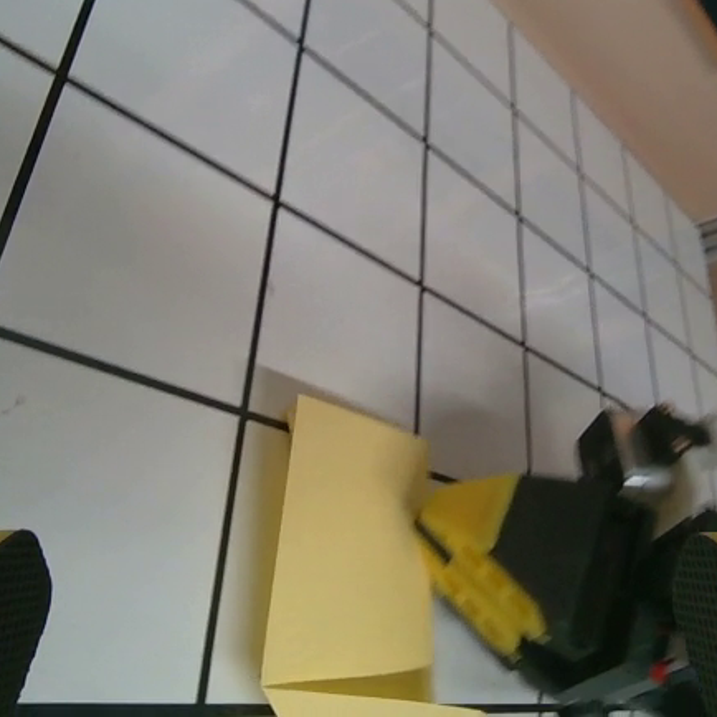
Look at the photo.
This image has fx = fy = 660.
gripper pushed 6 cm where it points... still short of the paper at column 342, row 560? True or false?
true

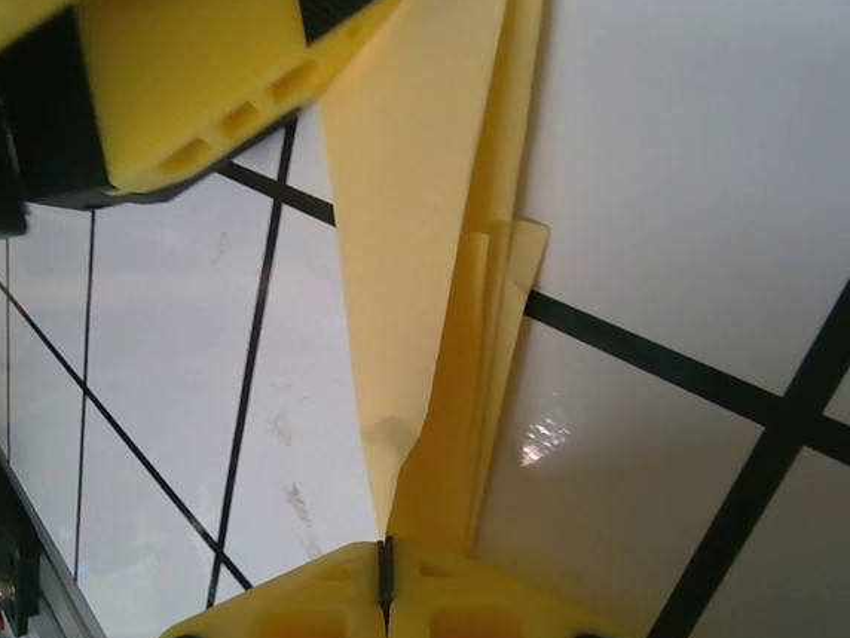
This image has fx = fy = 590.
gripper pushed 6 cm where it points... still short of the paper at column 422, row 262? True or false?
false

